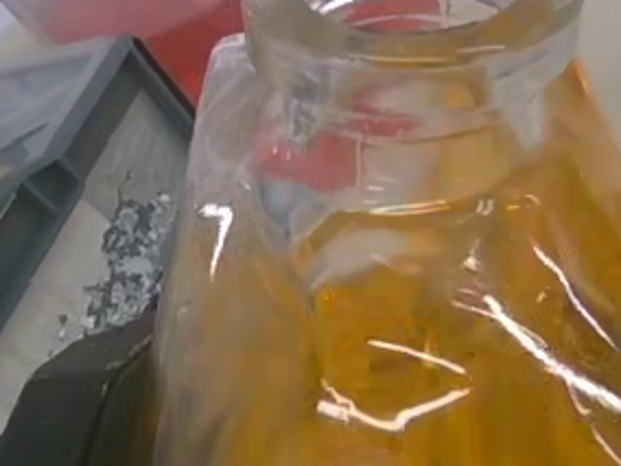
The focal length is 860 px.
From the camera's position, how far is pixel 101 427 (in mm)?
71

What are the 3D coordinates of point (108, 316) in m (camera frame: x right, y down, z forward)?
(-0.057, 0.024, 0.247)

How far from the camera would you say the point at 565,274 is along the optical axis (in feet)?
0.239

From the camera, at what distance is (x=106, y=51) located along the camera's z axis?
0.842 ft

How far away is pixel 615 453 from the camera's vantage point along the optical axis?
6.4 cm

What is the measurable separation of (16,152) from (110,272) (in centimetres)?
4.2

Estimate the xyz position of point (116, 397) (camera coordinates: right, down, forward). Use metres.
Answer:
(-0.017, 0.014, 0.074)

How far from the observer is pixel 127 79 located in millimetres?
262

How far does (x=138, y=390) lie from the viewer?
77mm

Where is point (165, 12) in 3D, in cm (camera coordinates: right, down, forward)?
(-4.7, -7.2, 28.4)

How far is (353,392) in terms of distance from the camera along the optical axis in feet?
0.225

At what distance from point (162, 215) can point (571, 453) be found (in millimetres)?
214

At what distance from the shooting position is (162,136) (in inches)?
10.67

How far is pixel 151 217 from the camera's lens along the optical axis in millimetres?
263
